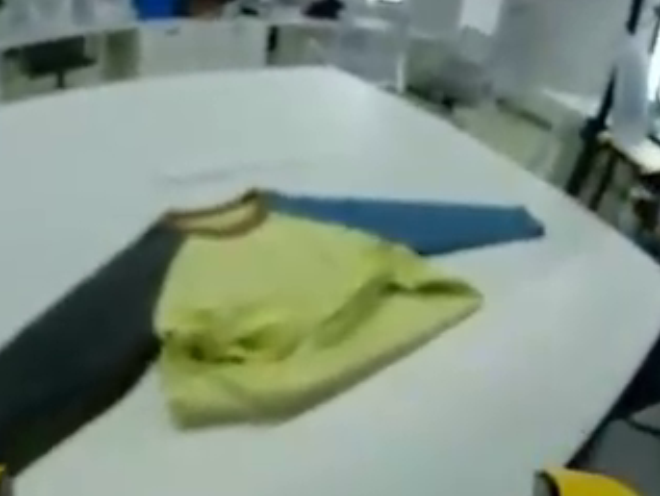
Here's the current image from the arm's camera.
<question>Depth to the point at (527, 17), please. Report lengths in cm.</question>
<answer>Approx. 422.1 centimetres</answer>
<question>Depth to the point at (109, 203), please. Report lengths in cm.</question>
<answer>Approx. 52.8 centimetres</answer>
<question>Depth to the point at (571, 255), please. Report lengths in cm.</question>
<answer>Approx. 64.4 centimetres</answer>
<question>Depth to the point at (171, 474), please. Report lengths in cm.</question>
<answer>Approx. 26.6 centimetres</answer>
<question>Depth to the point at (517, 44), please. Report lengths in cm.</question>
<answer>Approx. 444.9 centimetres</answer>
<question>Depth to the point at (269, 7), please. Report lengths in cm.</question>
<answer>Approx. 265.9 centimetres</answer>
